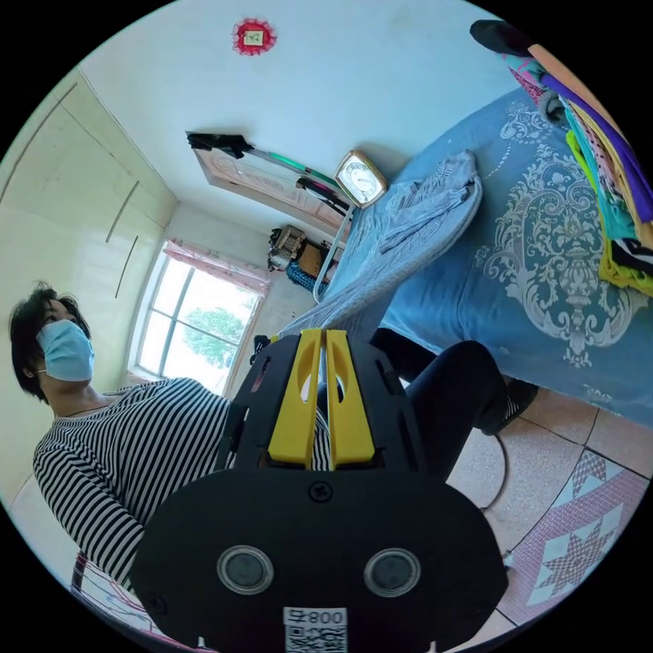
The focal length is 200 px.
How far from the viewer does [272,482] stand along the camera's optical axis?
0.044 meters

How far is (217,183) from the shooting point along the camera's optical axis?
233.9 centimetres

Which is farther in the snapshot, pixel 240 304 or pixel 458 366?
pixel 240 304

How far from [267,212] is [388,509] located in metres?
3.531

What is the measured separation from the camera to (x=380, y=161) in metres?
1.202

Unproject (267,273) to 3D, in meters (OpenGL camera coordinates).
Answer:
(-1.150, 1.049, -3.826)

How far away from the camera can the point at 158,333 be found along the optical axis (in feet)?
11.881

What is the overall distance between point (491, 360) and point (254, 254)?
407.0 centimetres

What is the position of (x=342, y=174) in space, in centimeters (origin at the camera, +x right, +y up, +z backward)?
(14.4, 131.6, -148.2)

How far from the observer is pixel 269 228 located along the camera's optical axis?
3.428 m

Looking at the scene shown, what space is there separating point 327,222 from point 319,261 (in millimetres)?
685

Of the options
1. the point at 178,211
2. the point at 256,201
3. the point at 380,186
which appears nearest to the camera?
the point at 380,186

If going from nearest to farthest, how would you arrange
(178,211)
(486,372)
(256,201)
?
(486,372)
(256,201)
(178,211)

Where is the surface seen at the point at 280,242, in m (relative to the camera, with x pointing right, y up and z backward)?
(-0.715, 1.334, -3.018)

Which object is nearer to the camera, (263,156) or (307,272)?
(263,156)

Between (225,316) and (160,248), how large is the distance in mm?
2118

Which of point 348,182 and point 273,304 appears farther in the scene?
point 273,304

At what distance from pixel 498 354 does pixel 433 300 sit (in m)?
0.239

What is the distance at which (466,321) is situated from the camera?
0.429 m

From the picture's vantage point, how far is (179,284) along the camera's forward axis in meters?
3.604

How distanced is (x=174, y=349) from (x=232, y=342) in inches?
56.50

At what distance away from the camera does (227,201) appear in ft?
9.274

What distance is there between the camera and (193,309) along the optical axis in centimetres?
377.8
